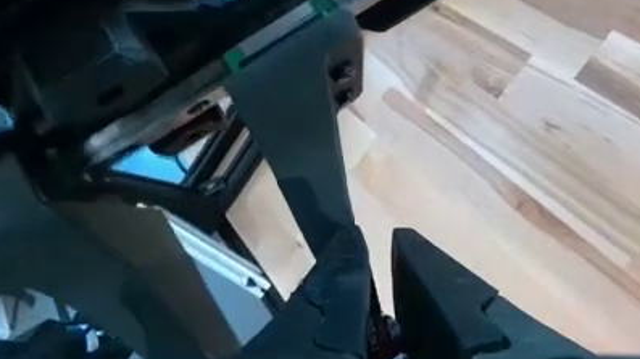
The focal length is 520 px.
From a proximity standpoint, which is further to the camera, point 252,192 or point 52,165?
point 252,192

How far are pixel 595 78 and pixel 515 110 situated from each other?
0.06 metres

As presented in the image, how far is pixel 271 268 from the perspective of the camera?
544 millimetres

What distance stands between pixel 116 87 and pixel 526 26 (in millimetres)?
385

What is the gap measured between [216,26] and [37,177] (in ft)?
0.17

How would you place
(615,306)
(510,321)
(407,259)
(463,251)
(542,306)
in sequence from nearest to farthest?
1. (510,321)
2. (407,259)
3. (615,306)
4. (542,306)
5. (463,251)

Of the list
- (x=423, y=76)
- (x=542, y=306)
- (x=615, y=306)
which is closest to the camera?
(x=615, y=306)

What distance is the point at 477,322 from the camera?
0.07 meters

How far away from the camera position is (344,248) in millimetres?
95

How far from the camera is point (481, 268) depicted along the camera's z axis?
404mm

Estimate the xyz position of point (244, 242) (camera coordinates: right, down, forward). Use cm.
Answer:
(-8.2, 6.8, 57.5)

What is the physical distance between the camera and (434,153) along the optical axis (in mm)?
450

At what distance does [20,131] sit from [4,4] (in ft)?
0.09

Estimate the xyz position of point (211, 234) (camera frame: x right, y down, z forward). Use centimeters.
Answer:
(-12.1, 6.1, 59.8)

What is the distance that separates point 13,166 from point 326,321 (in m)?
0.08

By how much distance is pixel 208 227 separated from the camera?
23.33 inches

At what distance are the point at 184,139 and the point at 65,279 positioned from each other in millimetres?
49

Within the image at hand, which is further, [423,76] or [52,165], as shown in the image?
[423,76]

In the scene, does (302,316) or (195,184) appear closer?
(302,316)

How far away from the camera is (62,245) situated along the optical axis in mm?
113

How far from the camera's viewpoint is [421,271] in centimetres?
8.4

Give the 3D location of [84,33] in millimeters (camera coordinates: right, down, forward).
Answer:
(-48, -30, 106)

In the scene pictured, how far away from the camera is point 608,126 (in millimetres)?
364
